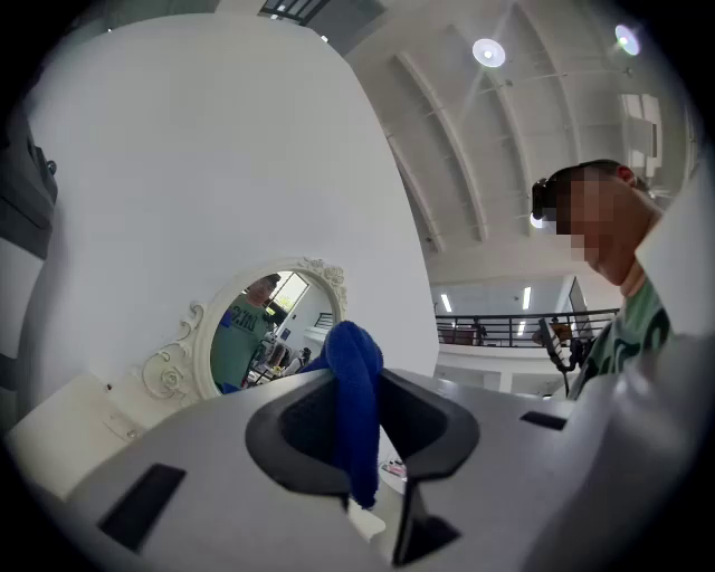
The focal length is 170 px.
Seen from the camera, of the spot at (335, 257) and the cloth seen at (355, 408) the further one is the spot at (335, 257).
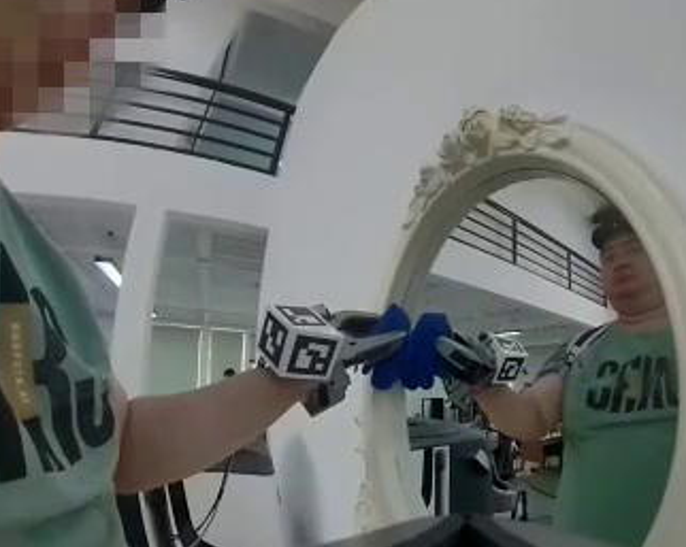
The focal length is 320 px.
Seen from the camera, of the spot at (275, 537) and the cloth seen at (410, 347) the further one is the spot at (275, 537).
